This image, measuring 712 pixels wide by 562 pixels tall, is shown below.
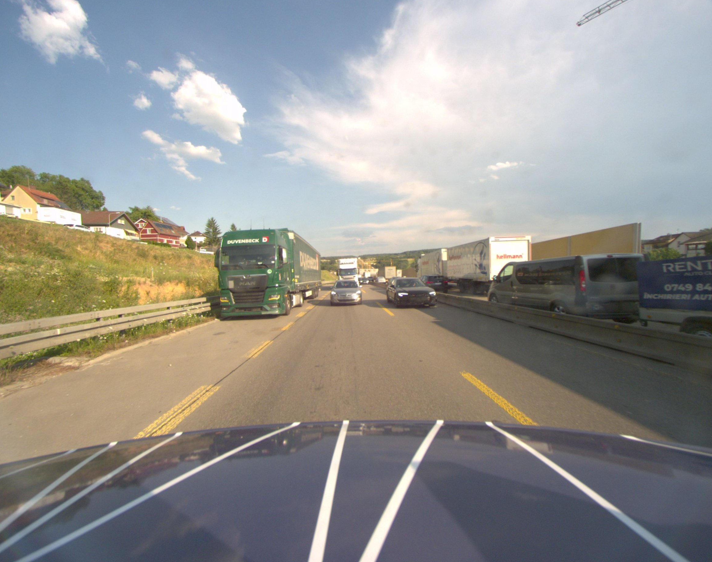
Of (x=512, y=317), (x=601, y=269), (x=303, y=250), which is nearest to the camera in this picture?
(x=601, y=269)

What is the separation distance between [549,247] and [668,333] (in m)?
21.5

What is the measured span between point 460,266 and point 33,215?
7226 centimetres

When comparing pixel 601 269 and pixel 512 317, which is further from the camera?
pixel 512 317

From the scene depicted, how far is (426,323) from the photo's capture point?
9.47 m

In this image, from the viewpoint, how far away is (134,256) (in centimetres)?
3687

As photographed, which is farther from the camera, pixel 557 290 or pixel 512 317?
pixel 512 317

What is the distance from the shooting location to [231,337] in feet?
26.6

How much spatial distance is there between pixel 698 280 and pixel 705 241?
335ft

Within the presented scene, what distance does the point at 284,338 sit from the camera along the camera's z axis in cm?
786

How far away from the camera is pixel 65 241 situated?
92.1 ft

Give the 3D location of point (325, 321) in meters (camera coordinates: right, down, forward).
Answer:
(-1.20, 1.57, 10.74)

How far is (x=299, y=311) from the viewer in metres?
14.0

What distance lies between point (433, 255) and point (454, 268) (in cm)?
570

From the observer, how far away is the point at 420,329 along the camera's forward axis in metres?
8.46

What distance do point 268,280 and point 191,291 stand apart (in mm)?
11771

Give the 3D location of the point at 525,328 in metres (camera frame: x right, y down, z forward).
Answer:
(4.64, 1.30, 7.80)

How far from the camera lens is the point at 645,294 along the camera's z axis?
6.44m

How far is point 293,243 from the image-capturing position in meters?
13.3

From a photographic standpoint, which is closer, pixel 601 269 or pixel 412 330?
pixel 601 269

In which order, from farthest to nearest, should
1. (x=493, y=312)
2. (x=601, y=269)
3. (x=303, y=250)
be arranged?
(x=303, y=250)
(x=493, y=312)
(x=601, y=269)

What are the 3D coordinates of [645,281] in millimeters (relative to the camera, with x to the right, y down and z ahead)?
(6459, 4, 6458)

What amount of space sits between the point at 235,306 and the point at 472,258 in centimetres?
1596
